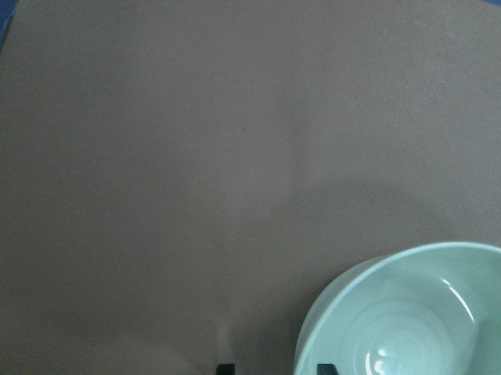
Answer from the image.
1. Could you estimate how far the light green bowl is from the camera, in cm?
~16.8 cm.
